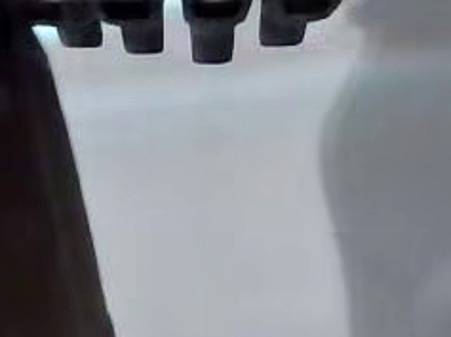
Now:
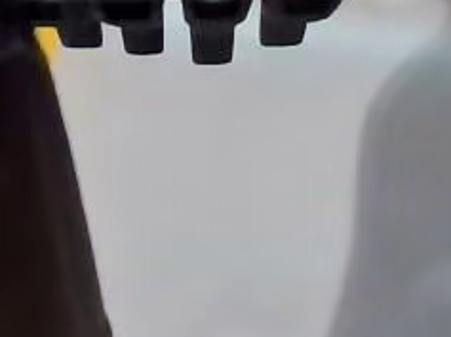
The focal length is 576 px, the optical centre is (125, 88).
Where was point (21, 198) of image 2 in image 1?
on the gripper
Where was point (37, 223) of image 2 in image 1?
on the gripper
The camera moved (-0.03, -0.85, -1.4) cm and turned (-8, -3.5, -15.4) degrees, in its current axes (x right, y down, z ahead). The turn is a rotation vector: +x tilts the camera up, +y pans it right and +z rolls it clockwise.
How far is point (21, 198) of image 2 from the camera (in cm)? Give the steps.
Same point in image 1: it moves with the camera, so can't triangulate
Estimated depth: about 6.9 cm
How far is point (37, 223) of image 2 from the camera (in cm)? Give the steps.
Same point in image 1: it moves with the camera, so can't triangulate
Estimated depth: about 7.1 cm
